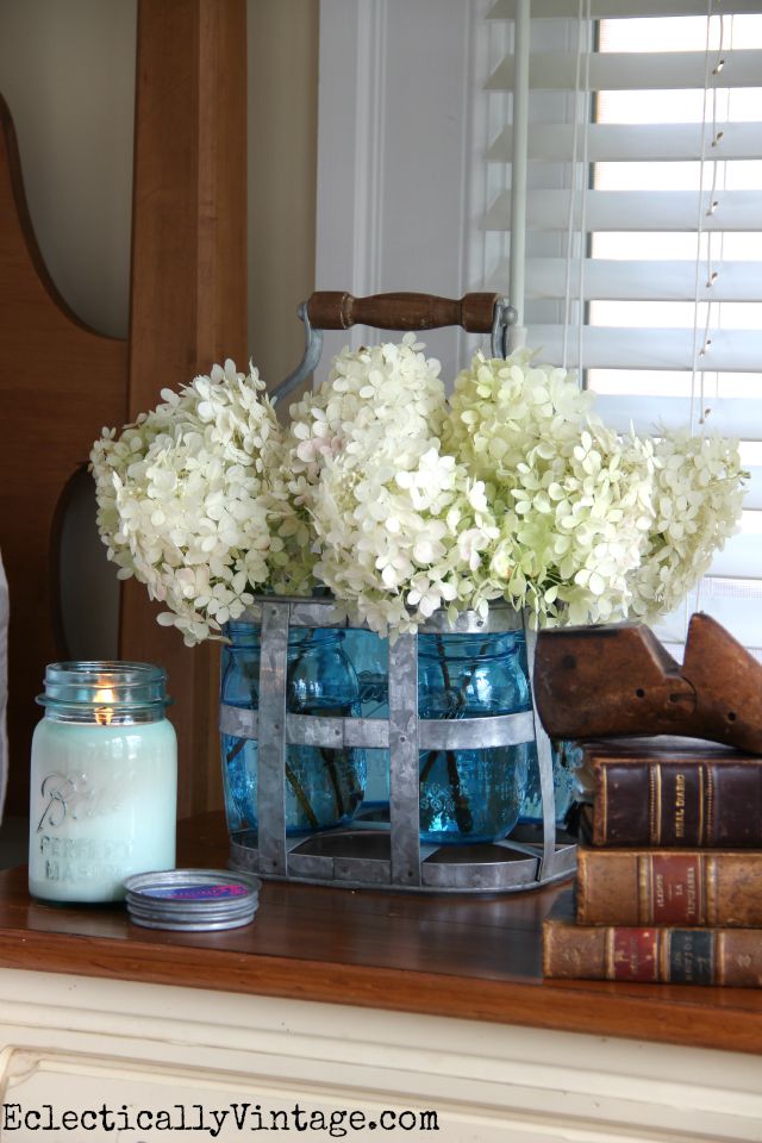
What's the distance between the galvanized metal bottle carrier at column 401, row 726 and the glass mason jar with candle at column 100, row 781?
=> About 0.16 m.
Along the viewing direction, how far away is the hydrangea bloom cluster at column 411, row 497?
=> About 1.03 m.
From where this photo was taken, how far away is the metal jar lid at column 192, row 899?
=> About 1.05 m.
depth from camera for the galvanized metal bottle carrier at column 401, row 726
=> About 1.10 m.
